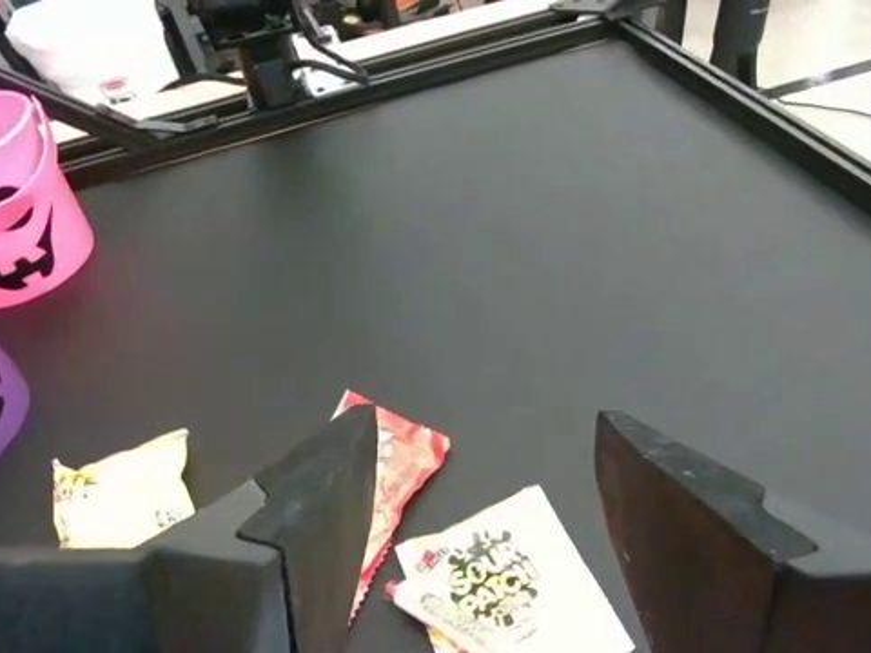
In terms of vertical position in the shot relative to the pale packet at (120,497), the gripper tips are further up.
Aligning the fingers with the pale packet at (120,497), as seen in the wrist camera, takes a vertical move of 5 inches down.
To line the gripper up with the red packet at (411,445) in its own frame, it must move 4 inches down.
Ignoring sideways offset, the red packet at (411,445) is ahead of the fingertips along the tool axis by 7 inches.
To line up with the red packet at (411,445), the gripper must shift left.
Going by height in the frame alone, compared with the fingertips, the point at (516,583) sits lower.
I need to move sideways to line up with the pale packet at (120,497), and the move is 7 inches left.
